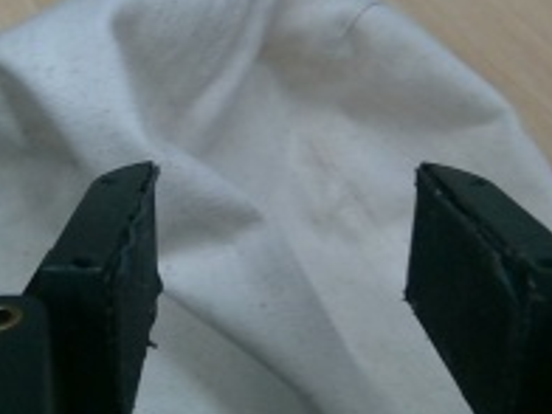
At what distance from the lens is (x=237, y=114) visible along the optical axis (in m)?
0.23

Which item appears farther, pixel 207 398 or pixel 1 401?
pixel 207 398

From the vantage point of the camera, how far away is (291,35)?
9.21 inches

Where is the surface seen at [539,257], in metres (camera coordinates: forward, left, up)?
(0.074, -0.031, -0.006)

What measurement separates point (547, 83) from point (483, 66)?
2.9 cm

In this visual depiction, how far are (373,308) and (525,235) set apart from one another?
140mm

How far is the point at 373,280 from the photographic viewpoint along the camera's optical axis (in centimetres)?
22.1

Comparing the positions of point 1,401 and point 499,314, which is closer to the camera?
point 1,401

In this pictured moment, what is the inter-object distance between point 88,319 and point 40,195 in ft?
0.42

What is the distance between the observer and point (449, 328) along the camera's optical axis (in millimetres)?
90

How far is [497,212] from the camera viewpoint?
86 millimetres

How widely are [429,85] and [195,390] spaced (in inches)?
5.53

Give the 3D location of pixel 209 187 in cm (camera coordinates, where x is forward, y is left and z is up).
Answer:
(16.9, 1.9, 0.6)

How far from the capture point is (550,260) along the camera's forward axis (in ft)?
0.24

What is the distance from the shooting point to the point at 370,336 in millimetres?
211

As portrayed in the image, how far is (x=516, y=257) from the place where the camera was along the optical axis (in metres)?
0.07

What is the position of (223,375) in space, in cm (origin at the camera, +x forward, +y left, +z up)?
(19.8, 1.7, -5.4)

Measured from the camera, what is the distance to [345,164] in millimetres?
241

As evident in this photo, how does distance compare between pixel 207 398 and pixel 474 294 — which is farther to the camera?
pixel 207 398

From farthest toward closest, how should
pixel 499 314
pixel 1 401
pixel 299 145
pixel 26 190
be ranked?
pixel 299 145 > pixel 26 190 > pixel 499 314 > pixel 1 401

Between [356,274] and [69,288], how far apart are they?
161mm

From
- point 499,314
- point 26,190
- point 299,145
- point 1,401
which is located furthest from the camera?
point 299,145

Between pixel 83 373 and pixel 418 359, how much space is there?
6.13 inches
